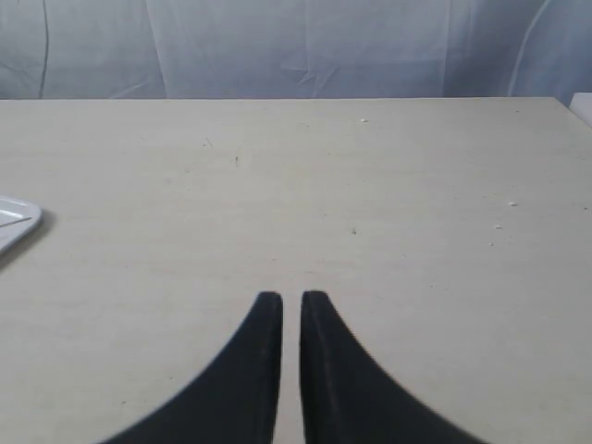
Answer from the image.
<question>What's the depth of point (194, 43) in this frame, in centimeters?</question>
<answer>77.4 centimeters</answer>
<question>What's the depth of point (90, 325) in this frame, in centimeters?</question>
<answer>34.0 centimeters</answer>
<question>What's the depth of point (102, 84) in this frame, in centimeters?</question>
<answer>83.0 centimeters</answer>
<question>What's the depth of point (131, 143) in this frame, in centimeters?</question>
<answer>57.4 centimeters</answer>
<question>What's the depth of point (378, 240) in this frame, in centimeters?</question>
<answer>41.3 centimeters</answer>
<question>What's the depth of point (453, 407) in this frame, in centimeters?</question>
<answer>28.3 centimeters</answer>
